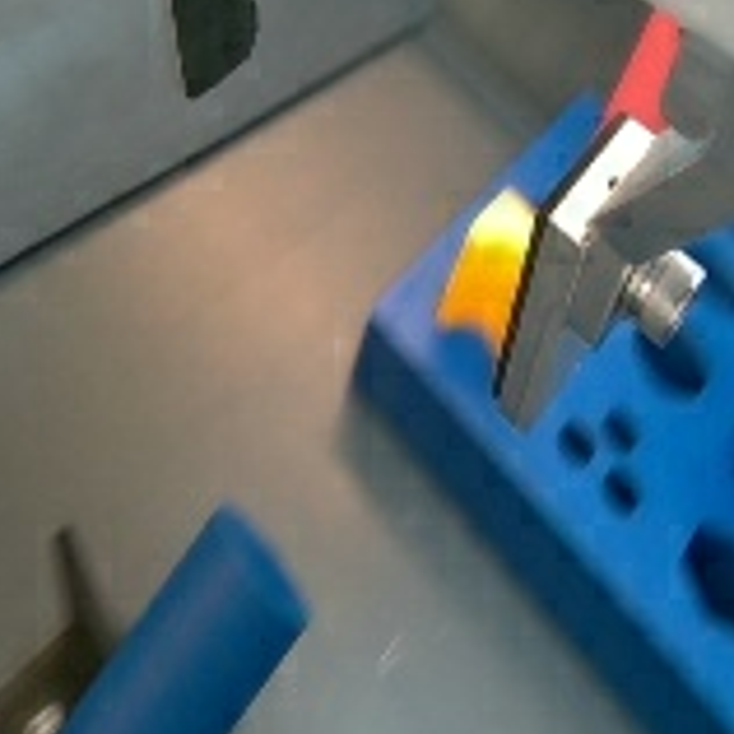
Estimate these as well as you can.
If you stretched a string from the point at (680, 387) straight to the point at (425, 648), how long would it be?
Answer: 0.19 m.
Which one is more distant from the lens: the point at (425, 648) or the point at (350, 378)?
Answer: The point at (350, 378).
Going by depth from the camera, is the point at (44, 638) the nearer one relative to the point at (16, 76)? Answer yes or no.
Answer: Yes.
